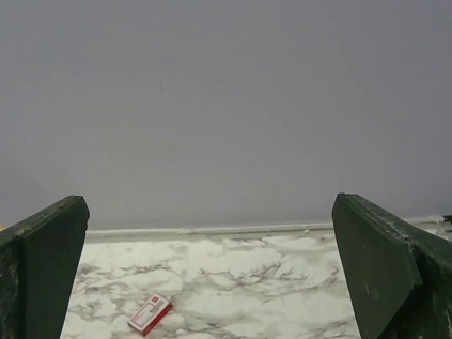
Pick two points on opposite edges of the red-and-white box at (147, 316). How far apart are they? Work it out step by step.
True span ≈ 6.8 cm
Edge pixels: (136, 328), (166, 298)
Span in pixels = √((166 − 136)² + (328 − 298)²) = 42 px
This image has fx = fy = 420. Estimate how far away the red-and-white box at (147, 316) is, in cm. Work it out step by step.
Depth = focal length × true span ÷ span in pixels = 420 × 6.8 ÷ 42 = 68.0 cm
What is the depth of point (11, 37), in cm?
69.5
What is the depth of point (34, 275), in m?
0.107
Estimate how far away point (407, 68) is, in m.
0.674
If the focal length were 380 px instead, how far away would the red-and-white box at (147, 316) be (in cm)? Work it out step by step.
Depth = focal length × true span ÷ span in pixels = 380 × 6.8 ÷ 42 = 61.5 cm
